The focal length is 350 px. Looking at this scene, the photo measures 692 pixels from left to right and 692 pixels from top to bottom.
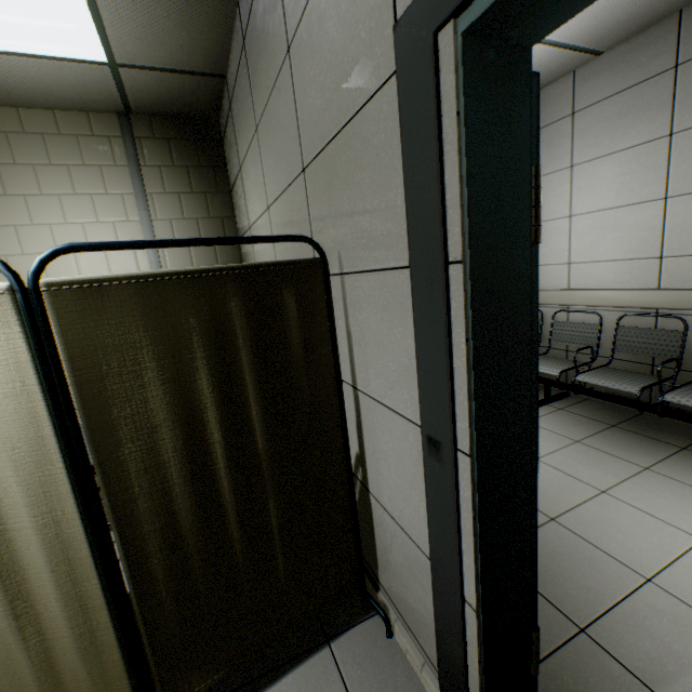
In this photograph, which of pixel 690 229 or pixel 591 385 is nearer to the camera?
pixel 690 229

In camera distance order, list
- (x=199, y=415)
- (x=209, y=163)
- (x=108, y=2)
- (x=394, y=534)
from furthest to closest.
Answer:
(x=209, y=163), (x=108, y=2), (x=394, y=534), (x=199, y=415)

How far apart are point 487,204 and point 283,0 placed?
144 cm

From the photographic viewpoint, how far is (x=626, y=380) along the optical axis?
2.98 metres

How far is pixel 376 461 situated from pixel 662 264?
3294 mm

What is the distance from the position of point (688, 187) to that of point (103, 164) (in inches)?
199

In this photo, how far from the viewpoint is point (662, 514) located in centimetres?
209

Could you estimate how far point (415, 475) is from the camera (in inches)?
45.9

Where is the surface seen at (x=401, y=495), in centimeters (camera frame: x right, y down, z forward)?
(21, 56, 129)

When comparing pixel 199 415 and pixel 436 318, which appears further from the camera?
pixel 199 415

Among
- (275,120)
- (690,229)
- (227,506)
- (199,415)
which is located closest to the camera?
(199,415)

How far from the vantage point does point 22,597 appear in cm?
105

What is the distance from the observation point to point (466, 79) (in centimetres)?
71

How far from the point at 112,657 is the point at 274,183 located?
225 cm

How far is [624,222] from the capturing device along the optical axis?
127 inches

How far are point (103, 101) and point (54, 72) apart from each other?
442mm

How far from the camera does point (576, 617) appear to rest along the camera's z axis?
156 cm

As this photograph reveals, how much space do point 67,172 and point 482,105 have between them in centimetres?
384

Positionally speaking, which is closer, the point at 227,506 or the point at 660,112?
the point at 227,506

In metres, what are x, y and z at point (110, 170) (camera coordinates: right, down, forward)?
(-2.21, -1.65, 3.26)

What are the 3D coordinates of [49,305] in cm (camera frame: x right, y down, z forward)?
(-80, -11, 93)

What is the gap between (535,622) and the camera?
1.20m

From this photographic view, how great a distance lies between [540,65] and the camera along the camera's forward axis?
319 centimetres
